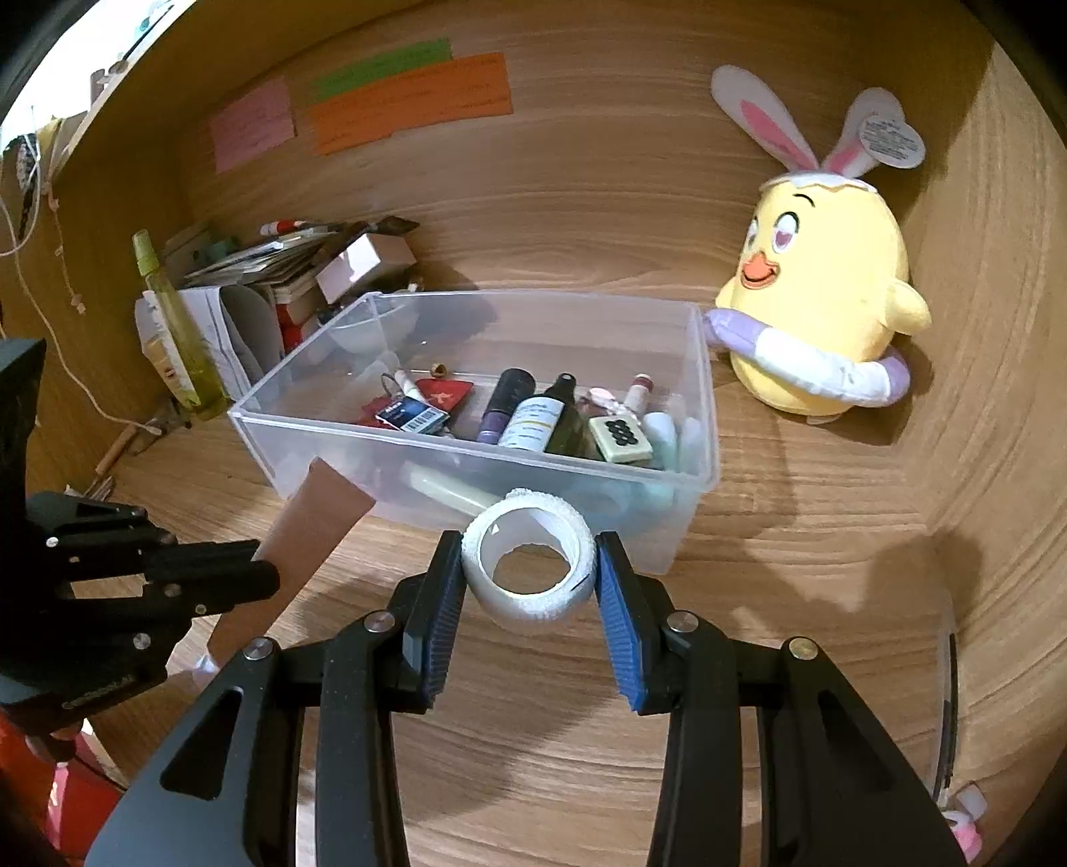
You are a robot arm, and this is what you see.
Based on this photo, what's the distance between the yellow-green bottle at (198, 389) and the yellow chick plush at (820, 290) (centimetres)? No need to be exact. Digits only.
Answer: 54
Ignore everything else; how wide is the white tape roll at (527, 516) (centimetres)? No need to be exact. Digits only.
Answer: 4
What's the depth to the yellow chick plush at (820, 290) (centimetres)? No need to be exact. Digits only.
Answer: 18
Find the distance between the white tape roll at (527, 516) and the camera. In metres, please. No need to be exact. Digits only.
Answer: 0.12
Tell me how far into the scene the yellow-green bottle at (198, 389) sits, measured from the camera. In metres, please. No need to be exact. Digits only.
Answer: 0.33
